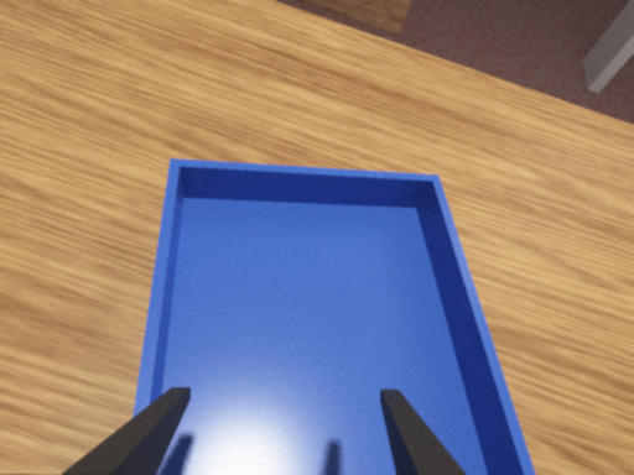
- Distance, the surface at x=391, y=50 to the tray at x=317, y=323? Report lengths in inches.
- They're about 12.2 in apart.
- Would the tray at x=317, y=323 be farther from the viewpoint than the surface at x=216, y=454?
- yes
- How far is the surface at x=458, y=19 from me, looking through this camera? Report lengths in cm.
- Its depth is about 190.7 cm.
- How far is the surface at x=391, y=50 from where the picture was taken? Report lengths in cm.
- Estimated at 42.1 cm.
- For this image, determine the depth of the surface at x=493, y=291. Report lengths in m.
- The depth is 0.278 m.
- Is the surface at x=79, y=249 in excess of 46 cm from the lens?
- no
